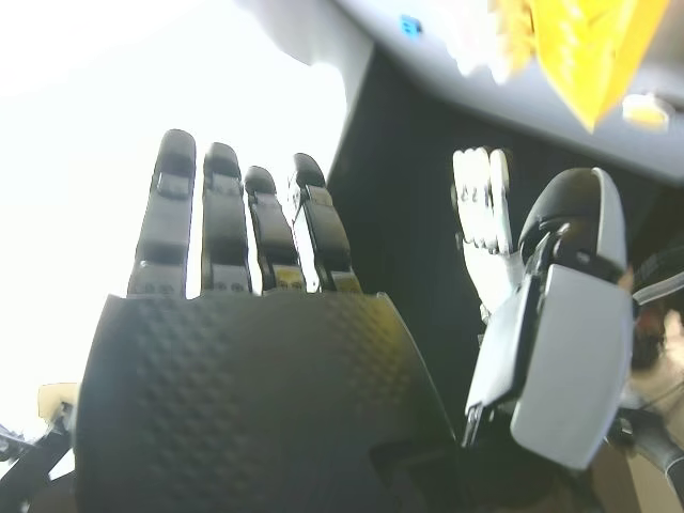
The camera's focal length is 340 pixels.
Q1. What's the depth to the spot at pixel x=3, y=153?
A1. Looks like 13.0 inches.

Q2. In three-dimensional space, how far apart are the spot at pixel x=173, y=112 and the spot at pixel x=3, y=153?
A2. Looks like 7.5 inches.

Q3. What's the depth to the spot at pixel x=173, y=112?
A3. Roughly 17.2 inches.

